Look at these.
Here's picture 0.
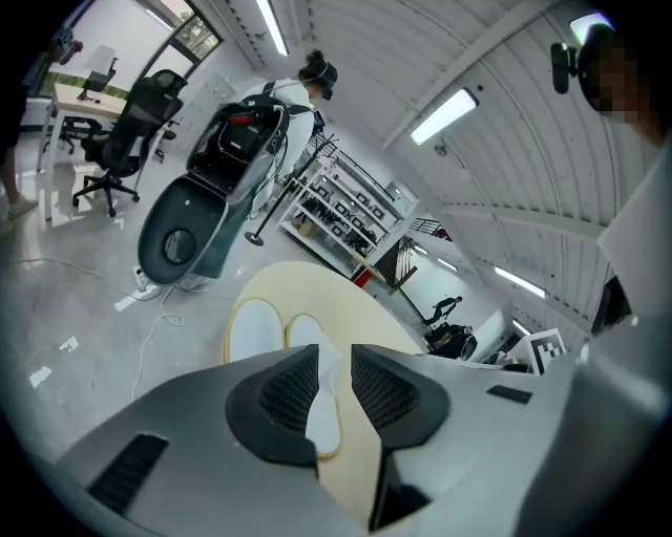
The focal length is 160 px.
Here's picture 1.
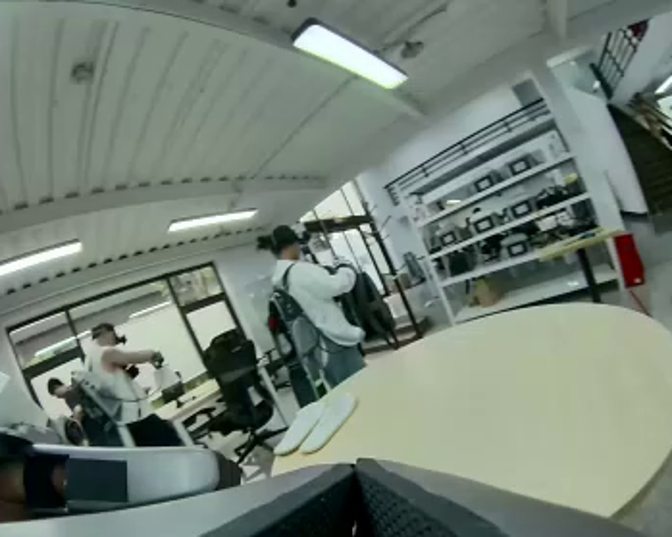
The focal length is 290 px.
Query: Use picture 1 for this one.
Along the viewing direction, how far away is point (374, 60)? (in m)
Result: 2.07
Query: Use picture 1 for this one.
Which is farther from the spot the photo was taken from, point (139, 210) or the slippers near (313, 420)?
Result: point (139, 210)
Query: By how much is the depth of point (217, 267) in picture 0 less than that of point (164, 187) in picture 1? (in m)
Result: 2.12
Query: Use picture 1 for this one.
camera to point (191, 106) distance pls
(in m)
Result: 2.22
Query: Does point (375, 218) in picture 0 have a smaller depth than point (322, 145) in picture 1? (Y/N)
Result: Y.
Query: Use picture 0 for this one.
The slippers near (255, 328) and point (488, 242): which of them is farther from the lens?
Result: point (488, 242)
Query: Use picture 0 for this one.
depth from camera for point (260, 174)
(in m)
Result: 0.61
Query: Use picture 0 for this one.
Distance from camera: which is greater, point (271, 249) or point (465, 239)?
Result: point (465, 239)
